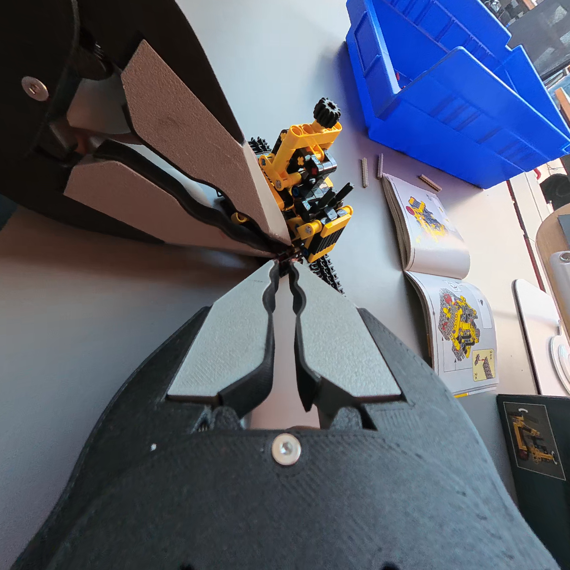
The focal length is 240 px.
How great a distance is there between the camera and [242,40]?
23.9 centimetres

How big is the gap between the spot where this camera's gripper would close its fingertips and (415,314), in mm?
150

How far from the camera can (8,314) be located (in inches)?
4.14

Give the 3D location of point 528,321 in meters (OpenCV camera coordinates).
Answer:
(0.323, 0.048, 0.317)

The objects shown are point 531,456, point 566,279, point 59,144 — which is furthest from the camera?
point 566,279

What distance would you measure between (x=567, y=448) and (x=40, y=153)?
37.1 centimetres

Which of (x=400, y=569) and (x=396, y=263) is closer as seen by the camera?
(x=400, y=569)

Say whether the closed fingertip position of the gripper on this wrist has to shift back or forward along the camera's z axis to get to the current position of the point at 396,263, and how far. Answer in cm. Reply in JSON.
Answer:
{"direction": "forward", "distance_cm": 8.5}

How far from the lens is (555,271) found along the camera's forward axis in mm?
255

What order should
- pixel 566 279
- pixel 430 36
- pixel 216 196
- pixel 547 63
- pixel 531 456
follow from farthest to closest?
1. pixel 547 63
2. pixel 430 36
3. pixel 566 279
4. pixel 531 456
5. pixel 216 196

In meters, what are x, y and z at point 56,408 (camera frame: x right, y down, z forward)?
(-0.098, 0.053, 0.103)

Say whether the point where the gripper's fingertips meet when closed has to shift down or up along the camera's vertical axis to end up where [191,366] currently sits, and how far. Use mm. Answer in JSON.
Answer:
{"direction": "down", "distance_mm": 38}

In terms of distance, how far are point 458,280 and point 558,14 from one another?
1705 mm

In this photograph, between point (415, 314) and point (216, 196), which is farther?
point (415, 314)

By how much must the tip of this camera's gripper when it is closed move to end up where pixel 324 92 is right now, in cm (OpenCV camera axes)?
(4.6, -21.0, 12.5)

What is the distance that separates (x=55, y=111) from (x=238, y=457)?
0.121 meters

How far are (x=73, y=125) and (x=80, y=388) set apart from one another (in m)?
0.111

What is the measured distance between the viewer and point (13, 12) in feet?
0.204

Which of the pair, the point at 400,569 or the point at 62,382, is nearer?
the point at 400,569

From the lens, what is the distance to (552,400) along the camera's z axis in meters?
0.202

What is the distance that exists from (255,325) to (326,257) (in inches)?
4.64

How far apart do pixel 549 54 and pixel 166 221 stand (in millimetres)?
1764

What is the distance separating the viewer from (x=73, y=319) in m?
0.115

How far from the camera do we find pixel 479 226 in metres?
0.352

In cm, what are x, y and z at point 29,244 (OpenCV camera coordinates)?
(-12.4, -2.0, 11.6)

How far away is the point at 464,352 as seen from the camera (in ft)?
0.738

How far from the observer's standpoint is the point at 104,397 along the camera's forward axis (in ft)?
0.363
